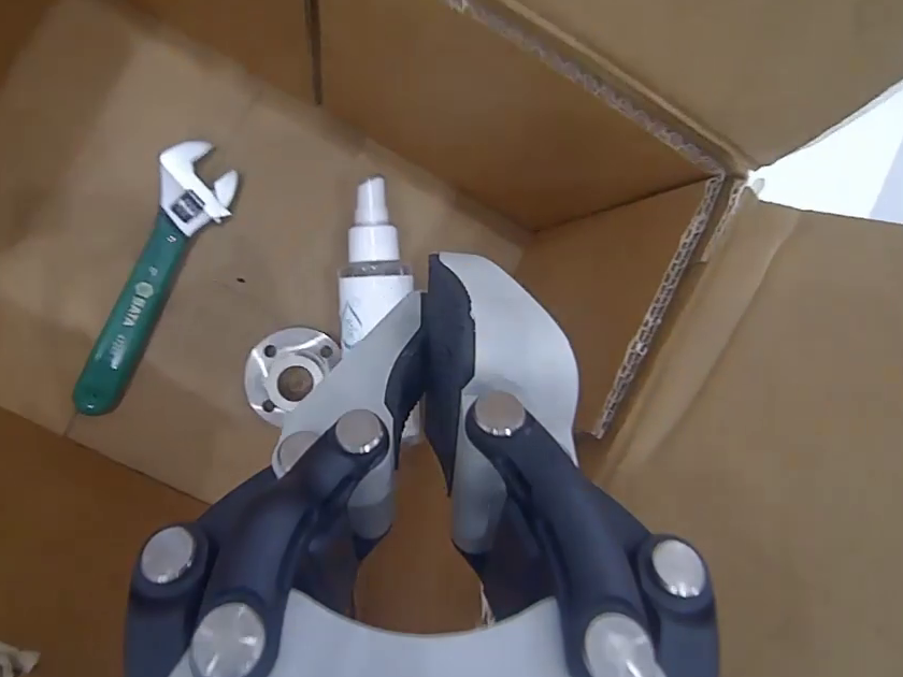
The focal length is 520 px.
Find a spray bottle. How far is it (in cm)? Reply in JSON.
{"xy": [374, 281], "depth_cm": 25.5}
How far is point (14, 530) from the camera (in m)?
0.190
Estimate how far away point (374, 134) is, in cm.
28.9
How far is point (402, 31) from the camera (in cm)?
17.8
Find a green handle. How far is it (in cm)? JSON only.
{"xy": [102, 384], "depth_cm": 26.7}
